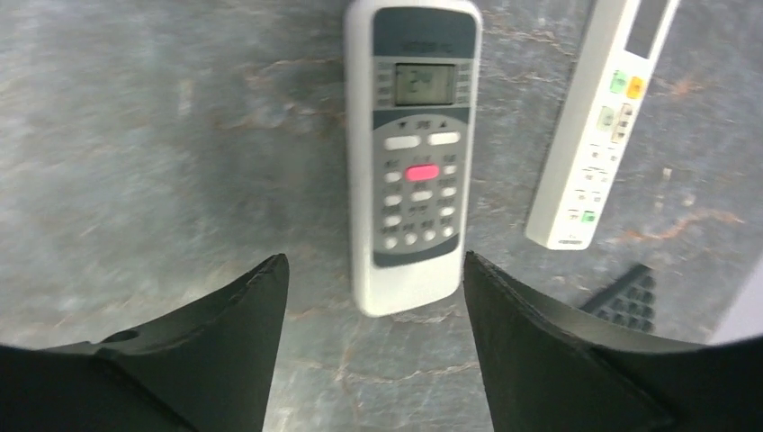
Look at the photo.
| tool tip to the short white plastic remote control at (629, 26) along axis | 0.103 m |
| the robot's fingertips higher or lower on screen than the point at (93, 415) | Higher |
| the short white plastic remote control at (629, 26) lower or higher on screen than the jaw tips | Higher |
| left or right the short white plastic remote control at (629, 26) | Right |
